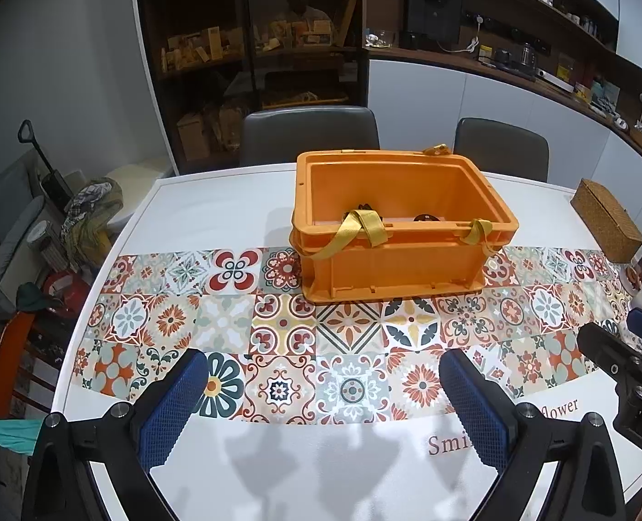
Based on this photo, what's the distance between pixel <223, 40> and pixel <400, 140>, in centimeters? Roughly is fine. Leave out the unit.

84

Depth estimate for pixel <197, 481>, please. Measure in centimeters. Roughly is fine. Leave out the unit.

24

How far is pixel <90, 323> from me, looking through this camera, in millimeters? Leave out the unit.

383

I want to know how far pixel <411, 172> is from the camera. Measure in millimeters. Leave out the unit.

438

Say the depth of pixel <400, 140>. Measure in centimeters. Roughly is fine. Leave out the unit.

103

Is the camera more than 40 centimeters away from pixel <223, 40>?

Yes

